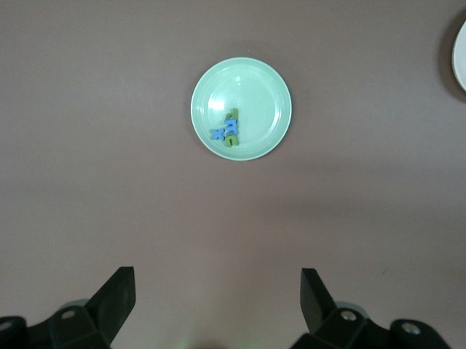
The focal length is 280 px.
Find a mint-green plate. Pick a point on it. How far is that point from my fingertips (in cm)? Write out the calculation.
Where the fingertips would meet: at (217, 284), depth ≈ 16.4 cm
Mint-green plate: at (243, 83), depth ≈ 56.8 cm
Ahead = object depth - fingertip depth = 56.8 - 16.4 = 40.4 cm
Right of the fingertips ≈ 2.7 cm
Down from the fingertips ≈ -25.1 cm
Total distance = √(ahead² + right² + down²) = √(40.4² + 2.7² + (-25.1)²) = 47.6 cm
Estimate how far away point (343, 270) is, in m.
0.643
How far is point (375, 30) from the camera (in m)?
0.550
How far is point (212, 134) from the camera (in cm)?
58.3
